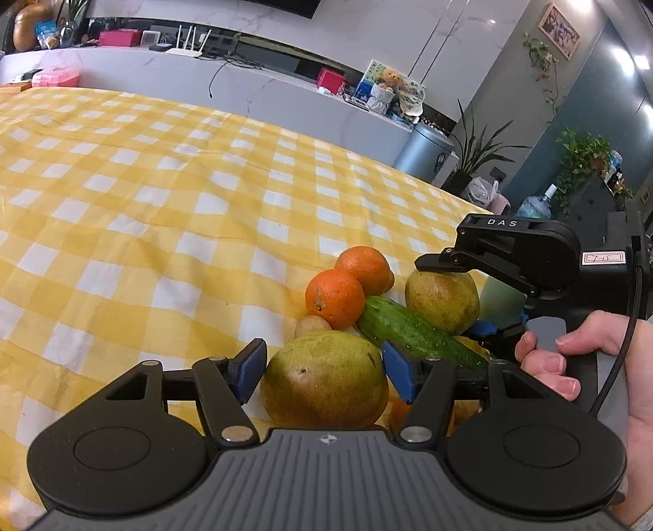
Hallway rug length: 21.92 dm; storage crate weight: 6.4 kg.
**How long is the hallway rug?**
21.92 dm

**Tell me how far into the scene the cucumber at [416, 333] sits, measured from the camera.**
21.6 centimeters

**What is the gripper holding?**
Nothing; its jaws are open

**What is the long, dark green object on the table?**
It looks like a cucumber.

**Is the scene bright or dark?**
The scene is brightly lit, with the tablecloth clearly visible.

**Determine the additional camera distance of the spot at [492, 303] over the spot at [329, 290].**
6.2 centimeters

